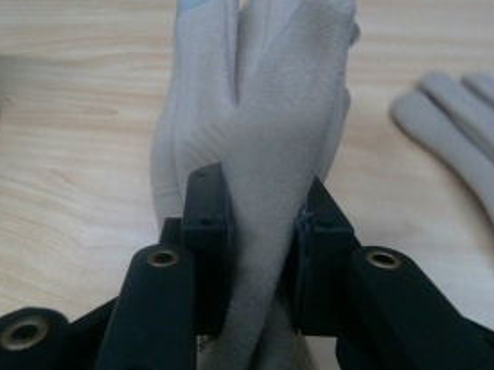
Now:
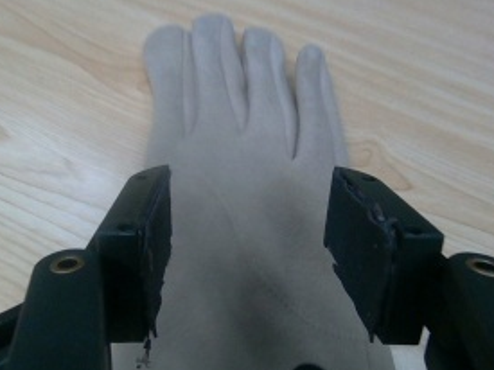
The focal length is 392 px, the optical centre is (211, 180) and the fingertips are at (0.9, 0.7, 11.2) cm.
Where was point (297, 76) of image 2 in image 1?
out of view
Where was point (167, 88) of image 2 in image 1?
[451, 144]
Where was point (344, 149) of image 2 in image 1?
out of view
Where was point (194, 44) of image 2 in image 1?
[446, 102]
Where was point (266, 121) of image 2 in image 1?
out of view
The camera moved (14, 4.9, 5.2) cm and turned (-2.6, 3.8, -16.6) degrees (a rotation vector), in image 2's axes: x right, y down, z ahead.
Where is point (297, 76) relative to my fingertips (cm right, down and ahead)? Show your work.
Match in image 1: out of view, so can't triangulate
Estimated depth: about 18.5 cm
Right of the camera = (x - centre x) * depth / focal length = (297 - 211) * 18.5 / 392 = 4.1 cm
Down from the camera = (y - centre y) * depth / focal length = (76 - 180) * 18.5 / 392 = -4.9 cm
From the fingertips = (right, down, depth) - fingertips = (4.1, -4.9, 18.5) - (0.9, 0.7, 11.2) = (3.2, -5.6, 7.3) cm
Between the fingers? no
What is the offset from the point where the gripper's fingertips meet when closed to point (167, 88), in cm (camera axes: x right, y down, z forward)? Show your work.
Match in image 1: (451, 144)
Lens distortion: small
Corrected for the turn = (451, 144) rotated by (2.6, -3.8, 16.6) degrees = (420, 192)
Shift in x = 420 - 167 = 253 px
Pixels from centre = 420 - 211 = 209 px
Depth = (focal length * move right - pixels from centre * move ahead) / shift = (392 * 14 - 209 * 5.2) / 253 = (5488 - 1086.8) / 253 = 4401.2 / 253 = 17.4 cm
Right of the camera = (x - centre x) * depth / focal length = (167 - 211) * 17.4 / 392 = -2.0 cm
Down from the camera = (y - centre y) * depth / focal length = (88 - 180) * 17.4 / 392 = -4.1 cm
From the fingertips = (right, down, depth) - fingertips = (-2.0, -4.1, 17.4) - (0.9, 0.7, 11.2) = (-2.9, -4.8, 6.2) cm
Between the fingers? no
